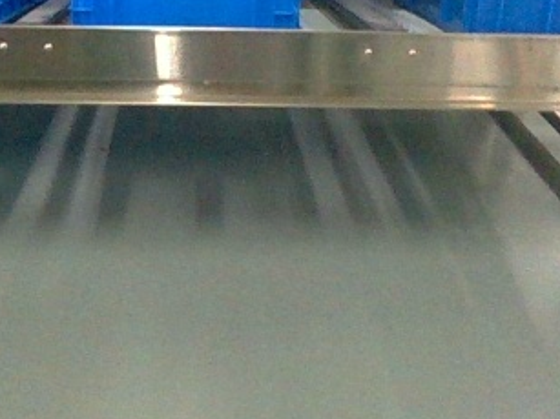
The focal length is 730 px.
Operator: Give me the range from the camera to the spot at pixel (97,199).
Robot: It's about 122.2 cm away.
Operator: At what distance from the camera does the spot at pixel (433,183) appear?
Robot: I'd estimate 132.5 cm.
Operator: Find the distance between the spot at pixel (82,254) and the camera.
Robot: Maybe 108.4 cm.
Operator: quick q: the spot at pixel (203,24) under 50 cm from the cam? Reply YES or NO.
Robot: NO.
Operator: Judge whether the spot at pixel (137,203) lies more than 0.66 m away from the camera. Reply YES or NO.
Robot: YES.
